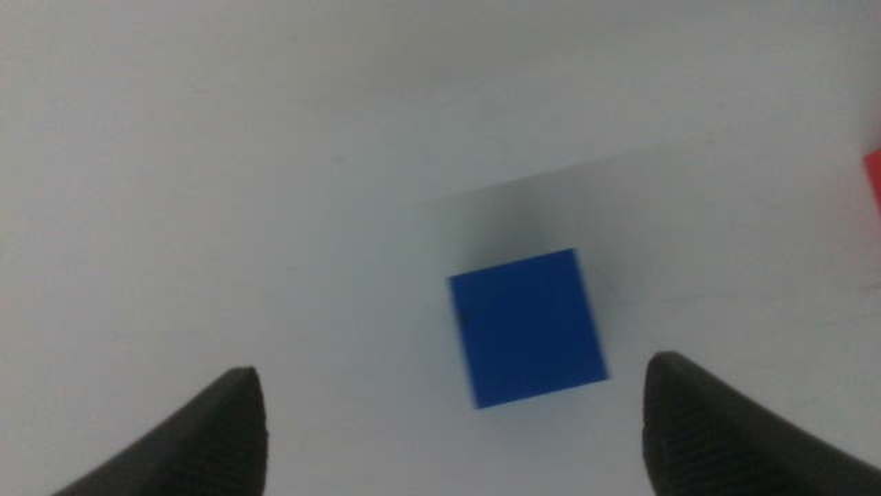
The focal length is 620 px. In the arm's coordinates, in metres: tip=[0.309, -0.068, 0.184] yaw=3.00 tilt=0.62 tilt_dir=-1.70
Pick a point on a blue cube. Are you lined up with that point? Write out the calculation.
Blue cube: at (533, 356)
Going straight down, the gripper lands at: (458, 410)
Gap right in the picture ≈ 0.028 m
Gap up in the picture ≈ 0.018 m
Picture right, in the arm's axes = (cos(yaw), sin(yaw)) = (cos(3.00), sin(3.00)) = (-0.990, 0.141)
Picture up, in the arm's axes = (-sin(yaw), cos(yaw)) = (-0.141, -0.990)
Move = gap right * picture right + gap up * picture up = 0.028 * (-0.990, 0.141) + 0.018 * (-0.141, -0.990) = (-0.030, -0.014) m
Goal = tip + move = (0.309, -0.068) + (-0.030, -0.014) = (0.279, -0.082) m
Length of the move = sqrt((-0.030)^2 + (-0.014)^2) = 0.033 m
Lined up (within 0.02 m)? 0.033 >= 0.02, so no
